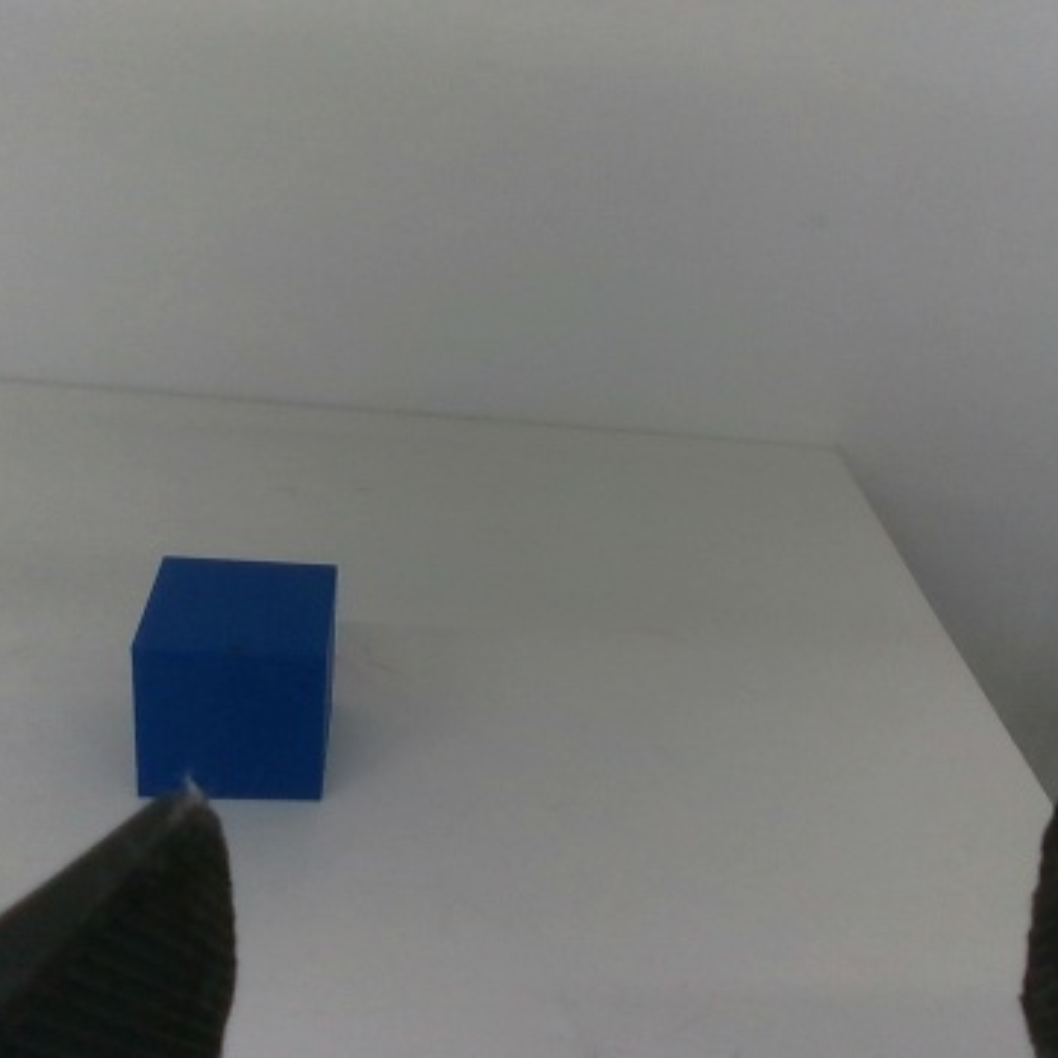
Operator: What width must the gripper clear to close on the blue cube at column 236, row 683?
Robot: 5 cm
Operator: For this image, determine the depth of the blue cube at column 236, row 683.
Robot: 36 cm
